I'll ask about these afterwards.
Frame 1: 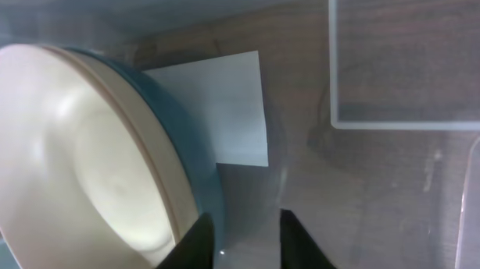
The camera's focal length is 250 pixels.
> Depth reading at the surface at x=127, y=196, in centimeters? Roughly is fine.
Its depth is about 20 cm.
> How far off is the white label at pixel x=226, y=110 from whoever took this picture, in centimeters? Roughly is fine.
Estimated at 17 cm.
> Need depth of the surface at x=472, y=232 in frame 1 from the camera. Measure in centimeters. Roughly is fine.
Estimated at 12 cm.
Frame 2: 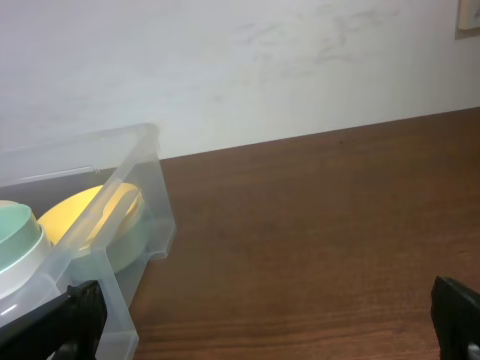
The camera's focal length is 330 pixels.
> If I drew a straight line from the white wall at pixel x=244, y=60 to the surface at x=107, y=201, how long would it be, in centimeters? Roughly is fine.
About 37 cm, straight-line.
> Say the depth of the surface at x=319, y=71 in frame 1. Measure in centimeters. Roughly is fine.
14 cm.
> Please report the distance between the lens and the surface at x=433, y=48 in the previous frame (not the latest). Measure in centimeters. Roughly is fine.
The camera is 11 cm from the surface at x=433, y=48 in the previous frame (not the latest).
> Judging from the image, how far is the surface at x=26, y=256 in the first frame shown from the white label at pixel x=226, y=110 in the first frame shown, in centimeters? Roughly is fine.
Straight line: 21 cm.
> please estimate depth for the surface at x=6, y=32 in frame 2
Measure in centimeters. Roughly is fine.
Its depth is about 55 cm.
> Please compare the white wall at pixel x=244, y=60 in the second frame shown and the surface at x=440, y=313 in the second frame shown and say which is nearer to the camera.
The surface at x=440, y=313 in the second frame shown, by the look of it.
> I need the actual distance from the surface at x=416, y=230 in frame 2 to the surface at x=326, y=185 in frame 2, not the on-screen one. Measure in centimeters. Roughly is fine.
~14 cm
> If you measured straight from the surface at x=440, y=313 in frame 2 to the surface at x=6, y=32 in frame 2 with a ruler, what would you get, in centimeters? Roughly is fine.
I'd say 70 cm.
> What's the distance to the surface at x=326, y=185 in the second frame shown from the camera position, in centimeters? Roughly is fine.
It's 45 cm away.
